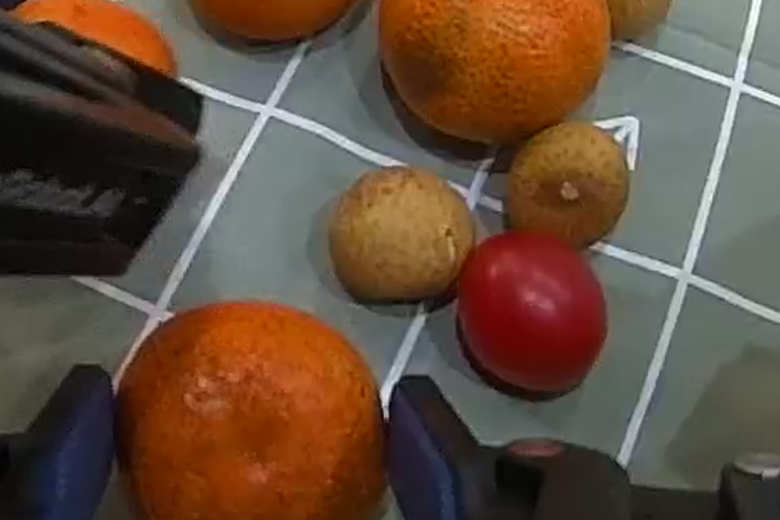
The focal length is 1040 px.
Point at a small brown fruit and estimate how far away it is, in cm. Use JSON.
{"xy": [405, 233], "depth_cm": 18.7}
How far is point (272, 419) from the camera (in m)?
0.133
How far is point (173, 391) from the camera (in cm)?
13.6
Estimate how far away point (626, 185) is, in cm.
19.2
